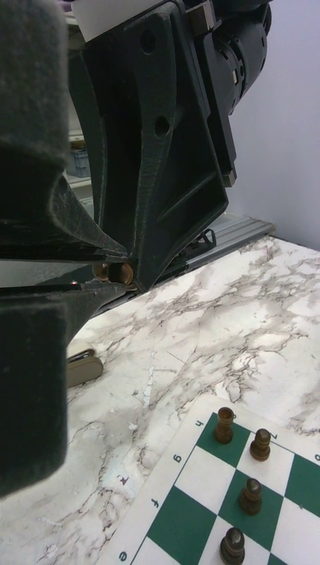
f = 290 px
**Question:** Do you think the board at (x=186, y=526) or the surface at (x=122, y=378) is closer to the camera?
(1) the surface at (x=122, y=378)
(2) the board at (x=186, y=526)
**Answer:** 2

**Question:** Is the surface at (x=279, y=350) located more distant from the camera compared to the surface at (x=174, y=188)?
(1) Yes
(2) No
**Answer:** 1

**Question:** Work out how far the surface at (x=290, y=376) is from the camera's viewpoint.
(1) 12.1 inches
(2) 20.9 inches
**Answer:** 1

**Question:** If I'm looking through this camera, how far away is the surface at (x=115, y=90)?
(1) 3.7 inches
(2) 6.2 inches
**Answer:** 2

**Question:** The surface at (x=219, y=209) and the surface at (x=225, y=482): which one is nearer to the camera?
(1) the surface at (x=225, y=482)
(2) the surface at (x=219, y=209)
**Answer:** 2

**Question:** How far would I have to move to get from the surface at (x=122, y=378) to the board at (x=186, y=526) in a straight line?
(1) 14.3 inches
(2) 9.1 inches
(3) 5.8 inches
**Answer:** 3

